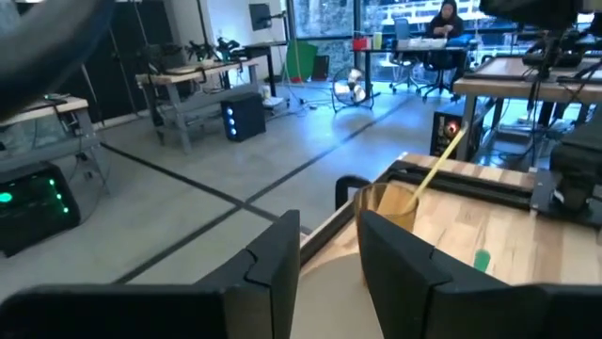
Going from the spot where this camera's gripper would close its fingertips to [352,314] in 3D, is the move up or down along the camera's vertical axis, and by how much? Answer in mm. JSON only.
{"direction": "down", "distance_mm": 193}

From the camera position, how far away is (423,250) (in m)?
0.074

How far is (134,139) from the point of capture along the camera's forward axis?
3991 millimetres

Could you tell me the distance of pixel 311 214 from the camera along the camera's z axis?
214.7 centimetres

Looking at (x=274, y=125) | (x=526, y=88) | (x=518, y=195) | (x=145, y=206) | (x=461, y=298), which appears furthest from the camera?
(x=274, y=125)

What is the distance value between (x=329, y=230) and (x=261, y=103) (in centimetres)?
323.4

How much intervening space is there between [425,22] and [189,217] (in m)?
3.894

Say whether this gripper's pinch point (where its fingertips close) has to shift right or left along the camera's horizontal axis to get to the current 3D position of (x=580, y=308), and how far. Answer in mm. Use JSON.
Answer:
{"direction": "right", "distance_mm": 23}

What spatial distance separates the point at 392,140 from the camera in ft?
10.388

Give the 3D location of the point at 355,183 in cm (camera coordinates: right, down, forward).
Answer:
(12.6, 2.6, 73.7)

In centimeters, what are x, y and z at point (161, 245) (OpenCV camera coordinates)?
(-92.0, 47.3, 196.9)

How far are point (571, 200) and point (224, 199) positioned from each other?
218.3 cm

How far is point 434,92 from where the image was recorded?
4.520 m

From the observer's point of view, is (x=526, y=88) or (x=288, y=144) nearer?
(x=526, y=88)

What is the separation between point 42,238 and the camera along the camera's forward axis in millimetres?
2055

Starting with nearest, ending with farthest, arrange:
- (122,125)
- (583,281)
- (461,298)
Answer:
(461,298)
(583,281)
(122,125)

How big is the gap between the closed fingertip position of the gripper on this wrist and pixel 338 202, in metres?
0.654

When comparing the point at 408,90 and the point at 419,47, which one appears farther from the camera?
the point at 408,90

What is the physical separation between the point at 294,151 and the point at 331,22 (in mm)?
2781

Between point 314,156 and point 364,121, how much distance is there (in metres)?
1.110

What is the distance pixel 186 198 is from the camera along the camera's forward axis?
2.501 meters

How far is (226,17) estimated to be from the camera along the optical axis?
4.339m

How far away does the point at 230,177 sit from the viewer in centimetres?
278.1

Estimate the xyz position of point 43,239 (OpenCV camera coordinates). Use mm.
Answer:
(-1819, 471, 2113)

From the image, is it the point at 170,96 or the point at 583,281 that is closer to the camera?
the point at 583,281

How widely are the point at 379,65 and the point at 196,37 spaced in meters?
2.724

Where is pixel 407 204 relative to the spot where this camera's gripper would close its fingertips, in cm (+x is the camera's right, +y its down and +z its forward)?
(14.2, 2.8, 33.1)
